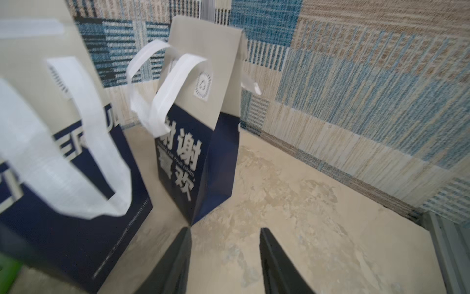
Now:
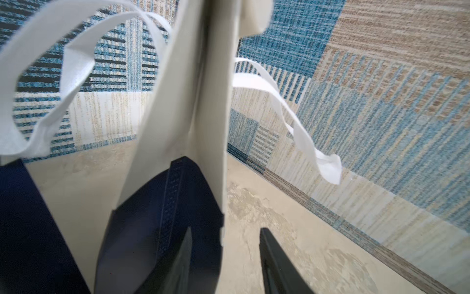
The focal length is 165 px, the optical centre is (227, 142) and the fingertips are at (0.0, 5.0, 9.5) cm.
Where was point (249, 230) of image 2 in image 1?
[244, 171]
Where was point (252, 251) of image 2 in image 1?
[246, 182]
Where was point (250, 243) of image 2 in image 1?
[244, 178]
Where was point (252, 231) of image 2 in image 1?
[246, 171]
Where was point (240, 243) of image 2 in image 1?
[237, 178]
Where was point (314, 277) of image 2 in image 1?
[289, 195]
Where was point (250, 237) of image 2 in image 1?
[244, 175]
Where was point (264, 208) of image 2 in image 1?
[257, 157]
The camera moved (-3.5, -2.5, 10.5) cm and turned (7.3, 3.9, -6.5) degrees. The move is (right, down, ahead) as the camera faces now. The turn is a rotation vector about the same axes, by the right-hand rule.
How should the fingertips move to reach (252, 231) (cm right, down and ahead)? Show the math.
Match in image 1: (246, 171)
Lens distortion: small, but non-square pixels can throw off triangulation
Estimated depth ≈ 28.5 cm
Right of the camera ≈ 4.4 cm
Down from the camera ≈ 14.4 cm
From the fingertips = (right, down, depth) - fingertips = (4.4, 14.4, 28.5) - (0.0, 5.0, 9.5) = (4.4, 9.4, 19.0) cm
If I closed now, would that point be between the fingertips? no
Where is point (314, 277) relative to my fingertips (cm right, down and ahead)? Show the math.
Match in image 1: (289, 195)
Lens distortion: small
With the camera's turn undone = (289, 195) rotated by (-7.3, -3.9, 6.5) degrees = (272, 224)
Parallax in y = 224 - 277 = -53 px
Pixels from centre = 224 - 142 = 82 px
Depth = (focal length * move down - pixels from centre * move ahead) / parallax = (165 * (-2.5) - 82 * 10.5) / (-53) = (-412.5 - 861) / (-53) = -1273.5 / (-53) = 24.0 cm
Right of the camera ≈ 12.8 cm
Down from the camera ≈ 18.5 cm
From the fingertips = (right, down, depth) - fingertips = (12.8, 18.5, 24.0) - (0.0, 5.0, 9.5) = (12.8, 13.5, 14.5) cm
If I closed now, would that point be between the fingertips? no
